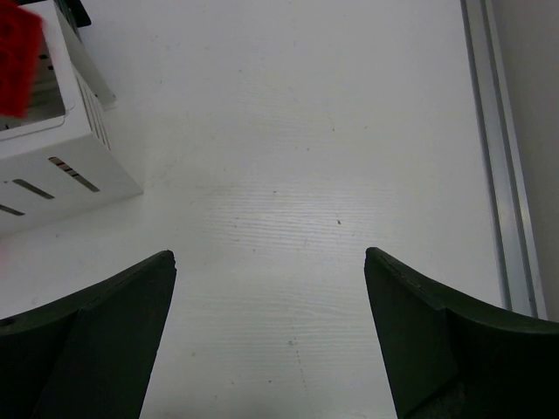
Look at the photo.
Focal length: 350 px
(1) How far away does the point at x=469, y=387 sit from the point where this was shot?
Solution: 2.6 in
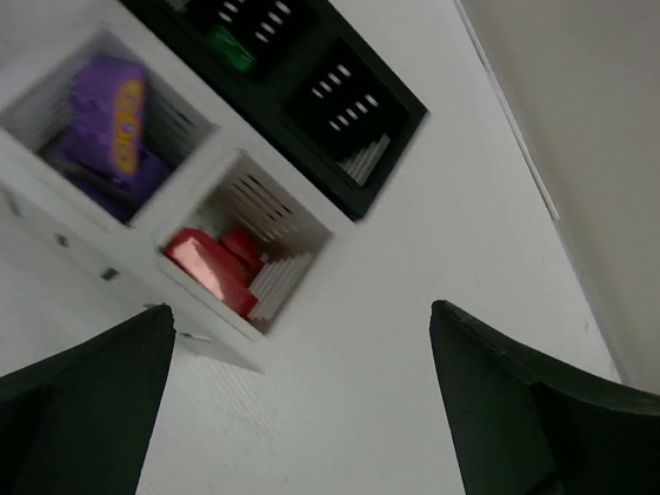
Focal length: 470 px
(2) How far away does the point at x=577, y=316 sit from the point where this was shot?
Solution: 24.4 in
